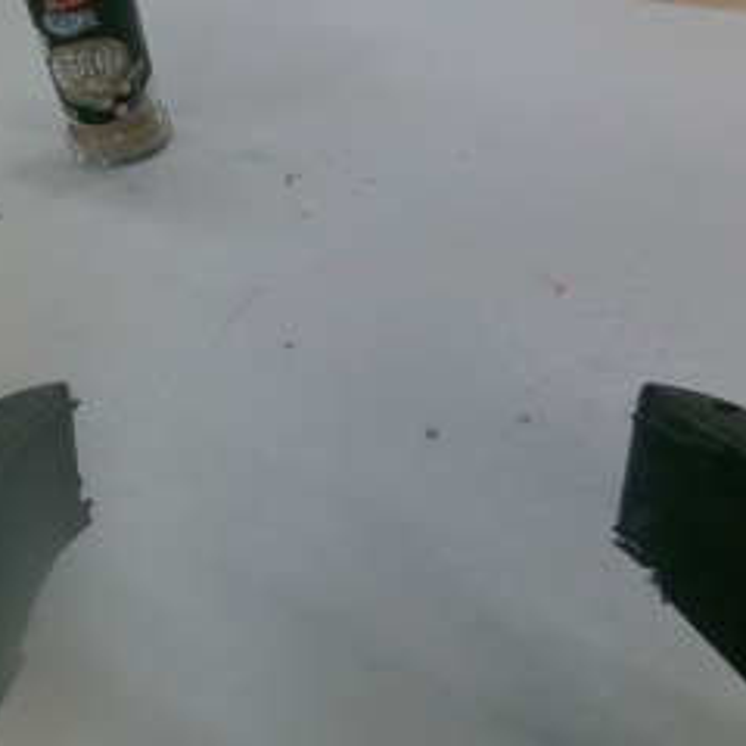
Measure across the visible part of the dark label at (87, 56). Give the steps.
Physical size ~ 3.5 cm
Edge pixels: (46, 67), (143, 43)
Size in pixels = sqrt((143 - 46)**2 + (67 - 43)**2) = 100 px
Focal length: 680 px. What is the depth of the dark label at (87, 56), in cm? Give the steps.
Distance from the camera = focal length * physical size / size in pixels = 680 * 3.5 / 100 = 23.8 cm
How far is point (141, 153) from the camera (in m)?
0.261
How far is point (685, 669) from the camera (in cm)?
11.5
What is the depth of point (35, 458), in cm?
8.2
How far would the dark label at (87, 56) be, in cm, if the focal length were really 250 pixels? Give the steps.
Distance from the camera = focal length * physical size / size in pixels = 250 * 3.5 / 100 = 8.8 cm
